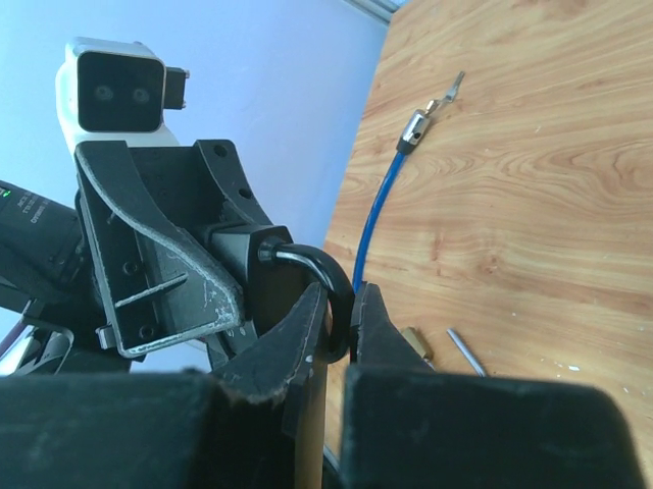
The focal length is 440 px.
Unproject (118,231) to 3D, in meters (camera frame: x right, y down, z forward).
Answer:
(-0.093, -0.006, 0.202)

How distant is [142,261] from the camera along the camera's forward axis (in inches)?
7.99

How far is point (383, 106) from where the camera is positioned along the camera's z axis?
28.58 inches

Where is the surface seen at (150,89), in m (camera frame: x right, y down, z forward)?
(-0.094, -0.084, 0.239)

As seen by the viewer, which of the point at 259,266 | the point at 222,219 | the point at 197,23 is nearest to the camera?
the point at 259,266

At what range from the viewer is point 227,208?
0.709 feet

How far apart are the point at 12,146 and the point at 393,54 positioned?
60.4 centimetres

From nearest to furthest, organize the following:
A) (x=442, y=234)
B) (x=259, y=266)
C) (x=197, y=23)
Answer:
(x=259, y=266), (x=442, y=234), (x=197, y=23)

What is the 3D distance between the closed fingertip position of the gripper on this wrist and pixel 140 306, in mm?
97

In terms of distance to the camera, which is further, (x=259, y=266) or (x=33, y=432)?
(x=259, y=266)

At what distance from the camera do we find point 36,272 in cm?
25.9

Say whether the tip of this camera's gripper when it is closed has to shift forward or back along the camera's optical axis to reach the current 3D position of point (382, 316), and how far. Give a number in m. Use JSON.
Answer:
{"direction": "back", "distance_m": 0.040}

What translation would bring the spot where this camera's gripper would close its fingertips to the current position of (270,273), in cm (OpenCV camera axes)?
(-2.3, -0.7, 1.1)

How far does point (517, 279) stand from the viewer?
1.209 ft

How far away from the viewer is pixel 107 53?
0.718 feet

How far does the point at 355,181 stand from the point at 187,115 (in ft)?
0.975

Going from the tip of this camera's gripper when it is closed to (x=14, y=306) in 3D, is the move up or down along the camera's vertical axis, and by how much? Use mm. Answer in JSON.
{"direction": "down", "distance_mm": 21}

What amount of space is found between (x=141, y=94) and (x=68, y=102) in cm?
3.4

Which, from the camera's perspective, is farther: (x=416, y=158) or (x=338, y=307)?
(x=416, y=158)

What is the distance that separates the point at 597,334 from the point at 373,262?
335mm

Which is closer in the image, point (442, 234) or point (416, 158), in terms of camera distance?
point (442, 234)

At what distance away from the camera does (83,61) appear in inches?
8.40

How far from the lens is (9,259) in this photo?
0.828 ft

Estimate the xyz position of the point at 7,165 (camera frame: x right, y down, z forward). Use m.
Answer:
(-0.455, -0.113, 0.647)

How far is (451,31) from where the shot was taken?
23.40 inches

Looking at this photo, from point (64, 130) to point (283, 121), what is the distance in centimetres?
57.8

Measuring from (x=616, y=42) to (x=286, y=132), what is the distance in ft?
1.786
